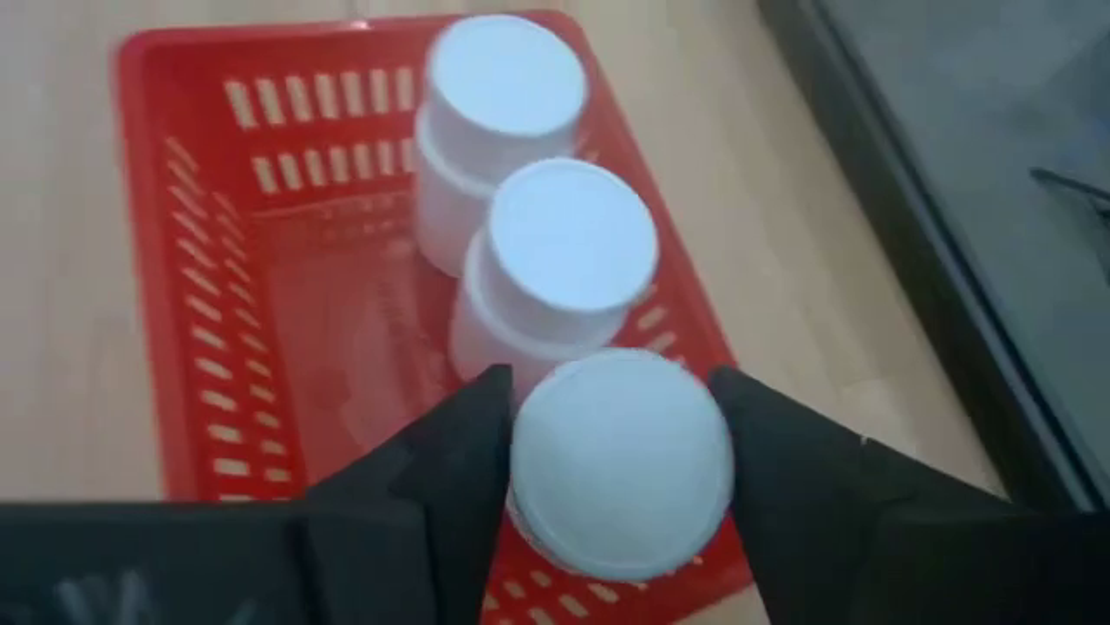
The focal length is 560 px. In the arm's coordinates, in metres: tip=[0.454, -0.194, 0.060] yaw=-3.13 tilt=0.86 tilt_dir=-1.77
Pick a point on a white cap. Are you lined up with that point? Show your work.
White cap: at (621, 443)
Going straight down, the gripper lands at: (608, 407)
Offset right in the image ≈ -0.004 m
Offset up in the image ≈ -0.011 m
Image right, in the arm's axes = (cos(yaw), sin(yaw)) = (cos(-3.13), sin(-3.13)) = (-1.000, -0.012)
Image up, in the arm's axes = (-sin(yaw), cos(yaw)) = (0.012, -1.000)
Move = offset right * image right + offset up * image up = -0.004 * (-1.000, -0.012) + (-0.011) * (0.012, -1.000) = (0.004, 0.011) m
New position = tip + move = (0.454, -0.194) + (0.004, 0.011) = (0.458, -0.183) m
Length of the move = sqrt(0.004^2 + 0.011^2) = 0.012 m
Lined up (within 0.02 m)? 0.012 < 0.02, so yes
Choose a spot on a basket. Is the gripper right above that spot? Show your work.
Basket: at (299, 301)
Going straight down, the gripper lands at: (608, 407)
Offset right in the image ≈ -0.074 m
Offset up in the image ≈ 0.045 m
Image right, in the arm's axes = (cos(yaw), sin(yaw)) = (cos(-3.13), sin(-3.13)) = (-1.000, -0.012)
Image up, in the arm's axes = (-sin(yaw), cos(yaw)) = (0.012, -1.000)
Move = offset right * image right + offset up * image up = -0.074 * (-1.000, -0.012) + 0.045 * (0.012, -1.000) = (0.075, -0.044) m
New position = tip + move = (0.454, -0.194) + (0.075, -0.044) = (0.529, -0.238) m
Length of the move = sqrt(0.075^2 + (-0.044)^2) = 0.087 m
Lined up (within 0.02 m)? 0.087 >= 0.02, so no
